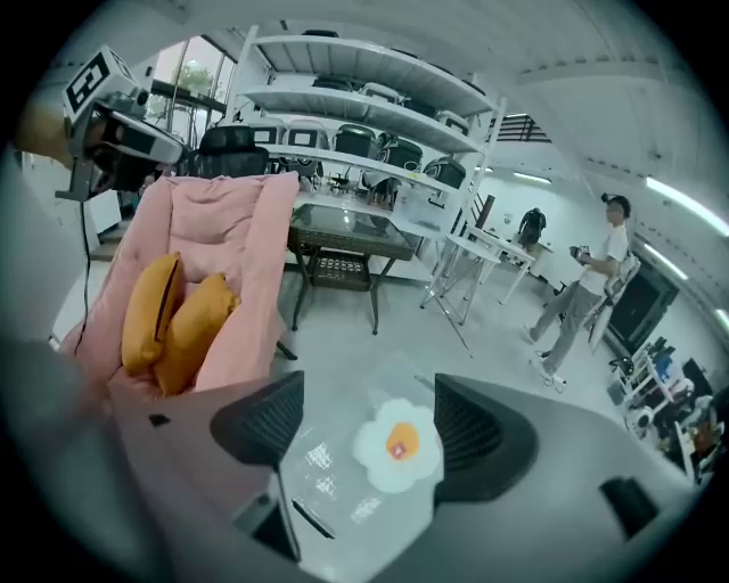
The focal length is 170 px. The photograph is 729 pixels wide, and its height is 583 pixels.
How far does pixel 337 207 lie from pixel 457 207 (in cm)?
114.1

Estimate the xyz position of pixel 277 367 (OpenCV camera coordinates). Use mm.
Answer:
(-491, 414, 819)

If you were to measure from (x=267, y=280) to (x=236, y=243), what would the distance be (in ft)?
0.845

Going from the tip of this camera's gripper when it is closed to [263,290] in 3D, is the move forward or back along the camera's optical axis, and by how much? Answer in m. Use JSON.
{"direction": "forward", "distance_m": 0.275}

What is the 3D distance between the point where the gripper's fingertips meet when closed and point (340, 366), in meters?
0.919

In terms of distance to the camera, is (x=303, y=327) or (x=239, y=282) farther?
(x=303, y=327)

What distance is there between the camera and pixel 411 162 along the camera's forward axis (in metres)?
1.191

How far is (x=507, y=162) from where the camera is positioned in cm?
344.2

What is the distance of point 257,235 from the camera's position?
0.441m

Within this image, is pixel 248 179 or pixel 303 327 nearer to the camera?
pixel 248 179

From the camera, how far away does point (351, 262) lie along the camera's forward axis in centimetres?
128.1

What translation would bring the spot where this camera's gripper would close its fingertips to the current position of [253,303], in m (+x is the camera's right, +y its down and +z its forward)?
(-0.267, -0.022, 0.258)

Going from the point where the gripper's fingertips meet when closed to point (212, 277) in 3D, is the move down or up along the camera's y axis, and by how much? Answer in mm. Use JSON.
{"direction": "up", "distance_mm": 93}

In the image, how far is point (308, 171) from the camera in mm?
1633

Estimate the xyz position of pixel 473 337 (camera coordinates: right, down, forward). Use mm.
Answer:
(963, 435, 1416)

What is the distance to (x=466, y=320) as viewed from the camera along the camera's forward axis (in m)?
1.612

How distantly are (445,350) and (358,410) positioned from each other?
2.668ft

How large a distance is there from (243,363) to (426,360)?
1107 millimetres

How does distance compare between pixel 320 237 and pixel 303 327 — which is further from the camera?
pixel 303 327

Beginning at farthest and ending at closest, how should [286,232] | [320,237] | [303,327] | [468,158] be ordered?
[468,158], [303,327], [320,237], [286,232]

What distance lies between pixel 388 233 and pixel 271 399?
915mm

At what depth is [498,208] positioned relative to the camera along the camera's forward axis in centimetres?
412.6

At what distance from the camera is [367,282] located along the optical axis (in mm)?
1047

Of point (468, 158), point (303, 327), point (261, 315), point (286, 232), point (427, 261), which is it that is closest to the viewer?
point (261, 315)

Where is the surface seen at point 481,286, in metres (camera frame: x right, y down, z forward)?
(1.772, -0.065, 2.433)

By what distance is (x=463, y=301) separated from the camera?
1915mm

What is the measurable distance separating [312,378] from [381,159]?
163.2 centimetres
